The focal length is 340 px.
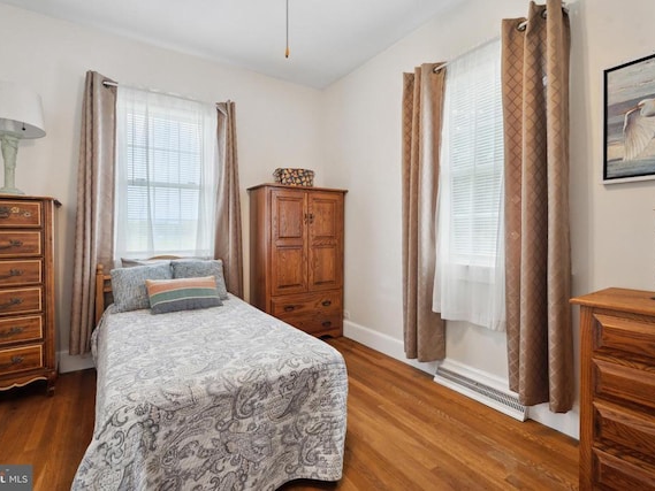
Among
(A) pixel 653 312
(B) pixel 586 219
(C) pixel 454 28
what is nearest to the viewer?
(A) pixel 653 312

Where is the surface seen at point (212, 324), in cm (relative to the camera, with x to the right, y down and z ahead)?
(-71, 49, 206)

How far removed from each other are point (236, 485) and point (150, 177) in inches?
98.9

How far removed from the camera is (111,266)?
2713mm

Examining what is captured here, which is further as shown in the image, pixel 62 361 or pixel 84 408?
pixel 62 361

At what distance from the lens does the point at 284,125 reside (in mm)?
3689

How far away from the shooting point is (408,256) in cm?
271

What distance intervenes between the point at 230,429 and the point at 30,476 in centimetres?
102

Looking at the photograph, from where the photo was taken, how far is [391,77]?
303cm

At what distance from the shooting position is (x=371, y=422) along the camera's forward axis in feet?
6.59

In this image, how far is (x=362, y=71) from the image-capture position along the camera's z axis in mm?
3371

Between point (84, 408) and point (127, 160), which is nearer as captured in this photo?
point (84, 408)

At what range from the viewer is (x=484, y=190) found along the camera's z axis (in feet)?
7.44

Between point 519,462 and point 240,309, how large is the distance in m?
1.85

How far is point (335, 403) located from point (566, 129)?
185 cm

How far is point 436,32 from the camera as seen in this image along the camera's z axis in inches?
103

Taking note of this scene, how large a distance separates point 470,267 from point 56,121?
3.30 meters

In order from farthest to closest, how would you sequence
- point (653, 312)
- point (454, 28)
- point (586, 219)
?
point (454, 28), point (586, 219), point (653, 312)

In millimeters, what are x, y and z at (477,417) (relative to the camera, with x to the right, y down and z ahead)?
(914, 1059, 2083)

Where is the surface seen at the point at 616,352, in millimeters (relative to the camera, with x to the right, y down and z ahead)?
(1093, 406, 1299)

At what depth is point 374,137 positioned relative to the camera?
3.24 m

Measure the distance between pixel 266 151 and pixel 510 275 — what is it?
2.61 m
